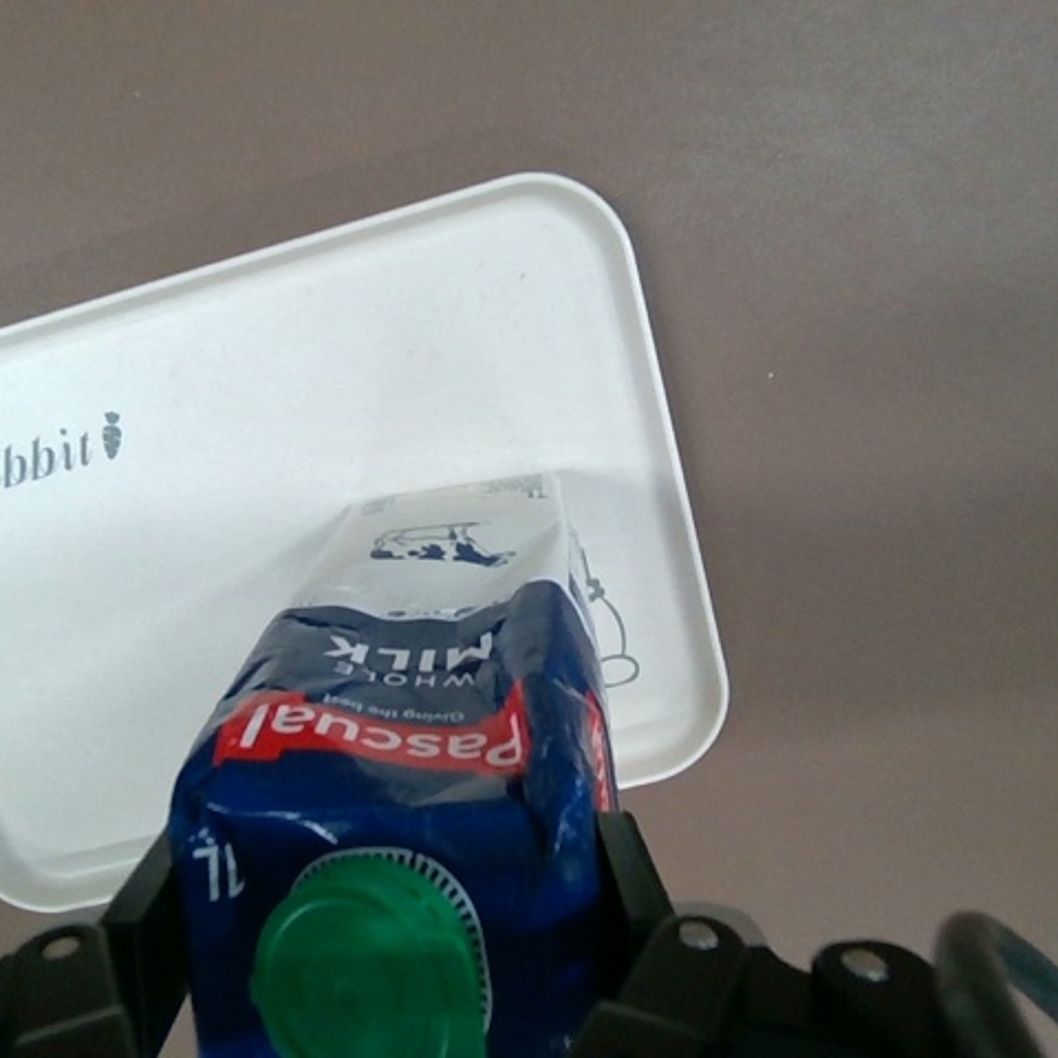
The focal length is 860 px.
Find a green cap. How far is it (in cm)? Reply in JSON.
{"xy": [369, 964], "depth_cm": 11.4}
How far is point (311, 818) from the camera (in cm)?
12.3
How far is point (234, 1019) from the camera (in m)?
0.125
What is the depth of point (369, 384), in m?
0.295
